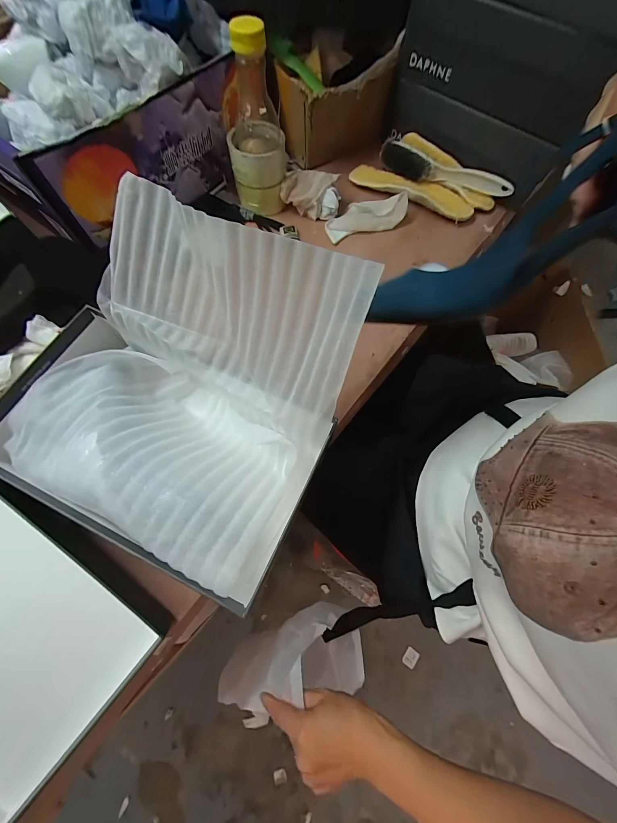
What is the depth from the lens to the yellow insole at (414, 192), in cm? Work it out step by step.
Edge pixels: (353, 169), (474, 214)
Real span parallel to the image plane ≈ 22.1 cm
Span in pixels = √((474 − 353)² + (214 − 169)²) = 129 px
Focal length ≈ 290 px
Distance = focal length × real span ÷ span in pixels = 290 × 22.1 ÷ 129 = 49.7 cm
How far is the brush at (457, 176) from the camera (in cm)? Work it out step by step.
Edge pixels: (382, 145), (508, 197)
Real span parallel to the image plane ≈ 23.4 cm
Span in pixels = √((508 − 382)² + (197 − 145)²) = 136 px
Distance = focal length × real span ÷ span in pixels = 290 × 23.4 ÷ 136 = 49.9 cm
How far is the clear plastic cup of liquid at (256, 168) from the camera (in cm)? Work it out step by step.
Edge pixels: (256, 120), (266, 216)
Real span parallel to the image plane ≈ 15.1 cm
Span in pixels = √((266 − 256)² + (216 − 120)²) = 97 px
Distance = focal length × real span ÷ span in pixels = 290 × 15.1 ÷ 97 = 45.1 cm
